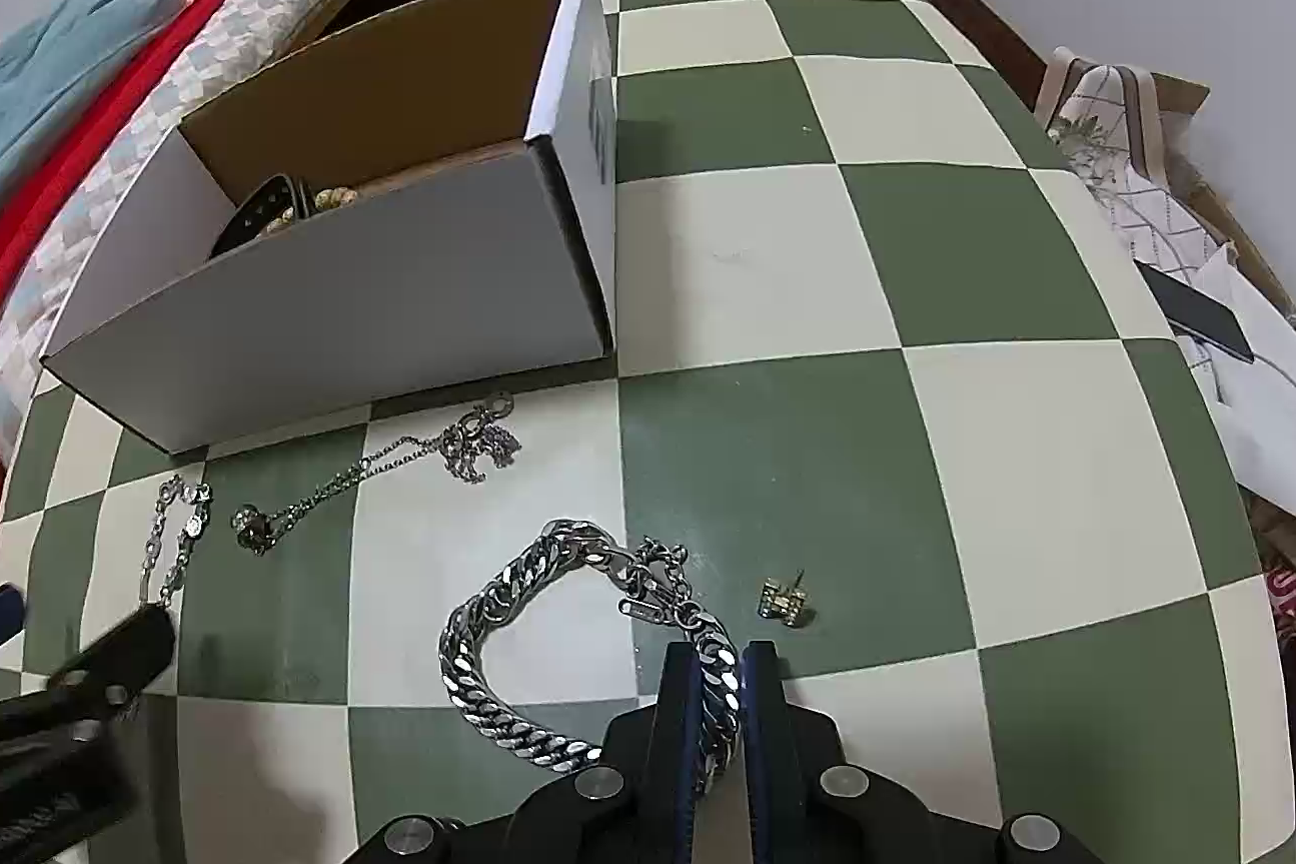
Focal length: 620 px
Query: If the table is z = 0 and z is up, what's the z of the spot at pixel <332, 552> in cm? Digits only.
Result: 0.0
